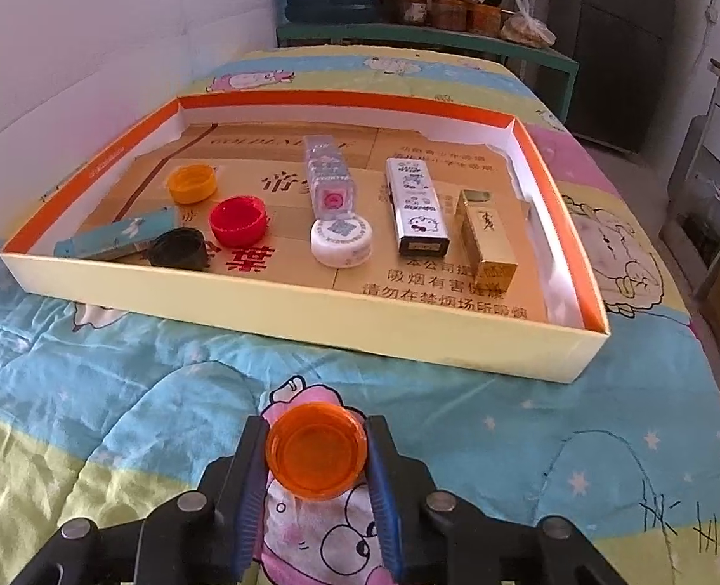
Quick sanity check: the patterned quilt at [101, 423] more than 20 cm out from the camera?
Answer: no
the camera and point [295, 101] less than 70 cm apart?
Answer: yes
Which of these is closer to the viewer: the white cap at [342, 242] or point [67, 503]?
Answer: point [67, 503]
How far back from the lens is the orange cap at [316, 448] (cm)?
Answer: 11 cm
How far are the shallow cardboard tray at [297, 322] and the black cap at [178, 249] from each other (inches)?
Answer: 3 in
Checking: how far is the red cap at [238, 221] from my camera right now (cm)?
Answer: 20 cm
